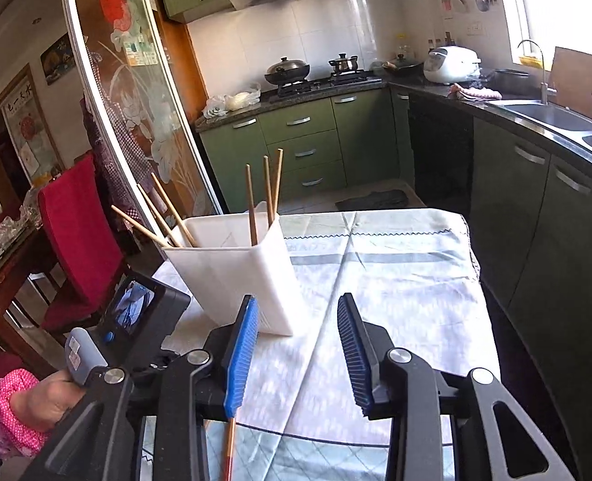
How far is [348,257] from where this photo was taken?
450mm

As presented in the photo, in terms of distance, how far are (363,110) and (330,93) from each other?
9.55 inches

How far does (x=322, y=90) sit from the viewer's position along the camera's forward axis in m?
1.58

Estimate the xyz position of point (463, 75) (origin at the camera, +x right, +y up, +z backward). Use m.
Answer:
(0.864, 0.841, -1.075)

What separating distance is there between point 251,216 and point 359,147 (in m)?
1.66

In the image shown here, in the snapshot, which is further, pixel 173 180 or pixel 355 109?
pixel 355 109

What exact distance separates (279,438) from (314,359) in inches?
4.24

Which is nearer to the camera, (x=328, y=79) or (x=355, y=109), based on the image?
(x=355, y=109)

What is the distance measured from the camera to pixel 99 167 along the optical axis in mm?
1098

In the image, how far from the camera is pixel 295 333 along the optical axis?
1.166 feet

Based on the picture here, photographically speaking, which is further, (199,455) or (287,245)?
(287,245)

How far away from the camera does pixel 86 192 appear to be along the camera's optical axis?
970 mm

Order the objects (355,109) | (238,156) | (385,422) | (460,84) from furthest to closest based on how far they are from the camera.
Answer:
1. (238,156)
2. (355,109)
3. (460,84)
4. (385,422)

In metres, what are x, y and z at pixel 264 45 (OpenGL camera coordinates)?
(-0.238, 1.485, -1.778)

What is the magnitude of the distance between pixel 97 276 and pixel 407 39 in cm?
259.0

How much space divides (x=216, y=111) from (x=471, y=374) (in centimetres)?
202.5

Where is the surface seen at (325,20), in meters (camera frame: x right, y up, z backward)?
(0.231, 1.690, -1.676)

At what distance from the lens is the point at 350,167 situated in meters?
1.86

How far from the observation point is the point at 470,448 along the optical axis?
0.155ft

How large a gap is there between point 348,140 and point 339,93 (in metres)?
0.32

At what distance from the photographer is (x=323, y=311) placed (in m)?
0.38

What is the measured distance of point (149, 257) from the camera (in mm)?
2002

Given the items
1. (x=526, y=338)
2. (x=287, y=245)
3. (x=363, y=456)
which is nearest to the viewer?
(x=363, y=456)
